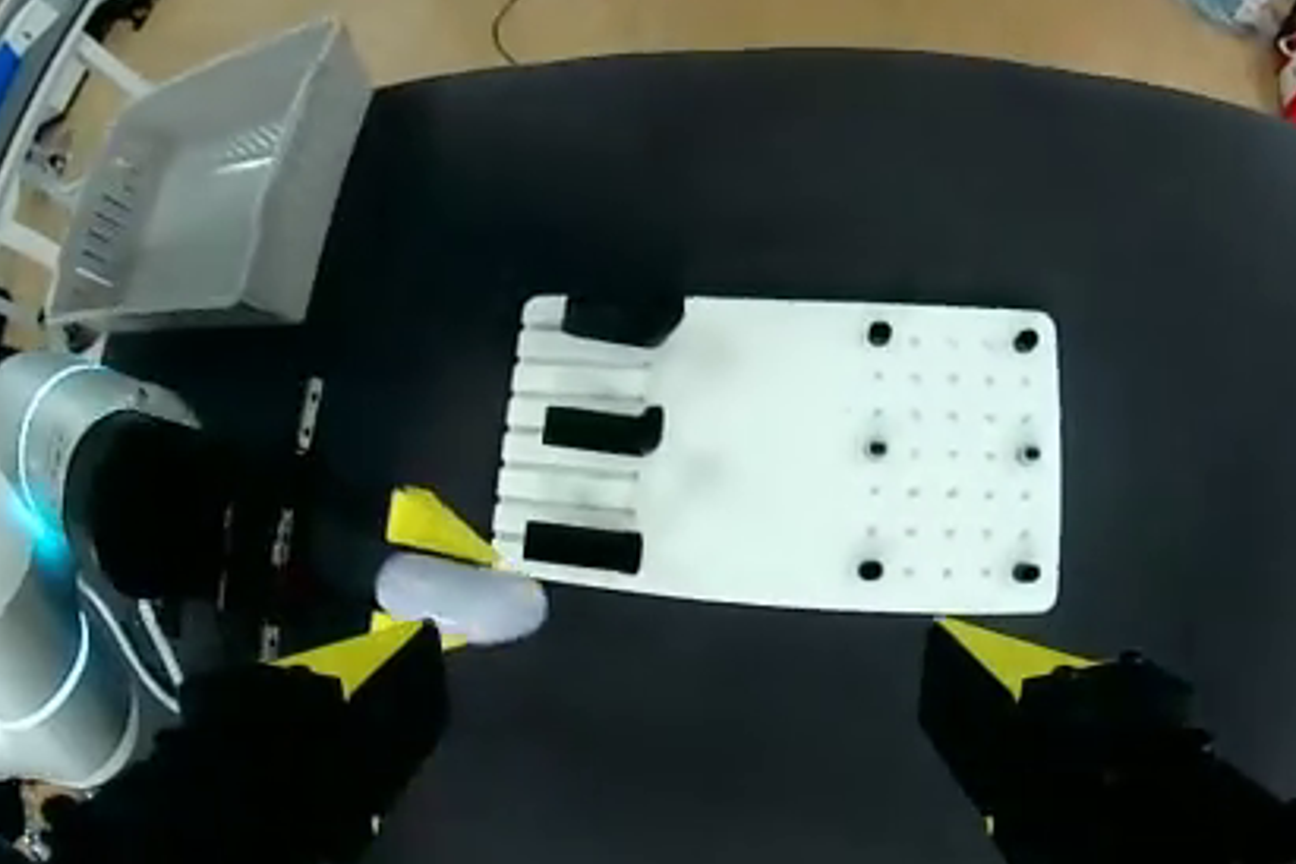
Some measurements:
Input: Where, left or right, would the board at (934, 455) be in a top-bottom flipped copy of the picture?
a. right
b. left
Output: a
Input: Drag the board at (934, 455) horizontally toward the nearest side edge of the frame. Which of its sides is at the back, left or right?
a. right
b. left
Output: b
